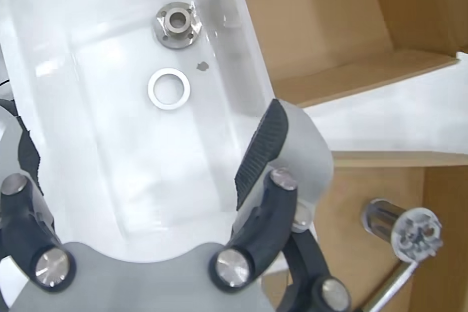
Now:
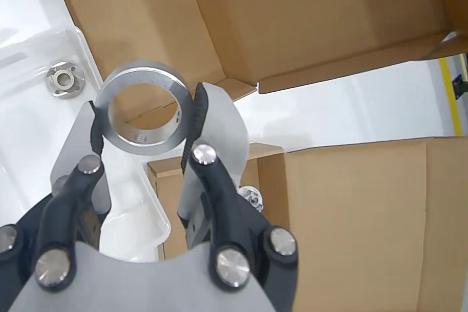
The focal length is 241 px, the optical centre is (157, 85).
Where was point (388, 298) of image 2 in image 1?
out of view
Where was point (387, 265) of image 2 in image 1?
out of view
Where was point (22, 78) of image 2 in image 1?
[126, 19]
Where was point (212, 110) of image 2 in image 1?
moved
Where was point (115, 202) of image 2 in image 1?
[216, 200]
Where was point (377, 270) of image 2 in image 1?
out of view
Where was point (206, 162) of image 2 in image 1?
moved
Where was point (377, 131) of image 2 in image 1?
out of view
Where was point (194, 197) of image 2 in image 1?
on the gripper
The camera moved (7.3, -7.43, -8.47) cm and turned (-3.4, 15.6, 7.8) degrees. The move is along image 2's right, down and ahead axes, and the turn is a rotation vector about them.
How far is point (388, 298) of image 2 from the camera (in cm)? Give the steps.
Same point in image 1: out of view, so can't triangulate
Estimated depth ≈ 32.5 cm
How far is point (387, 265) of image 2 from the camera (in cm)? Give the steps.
Same point in image 1: out of view, so can't triangulate
Estimated depth ≈ 32.8 cm
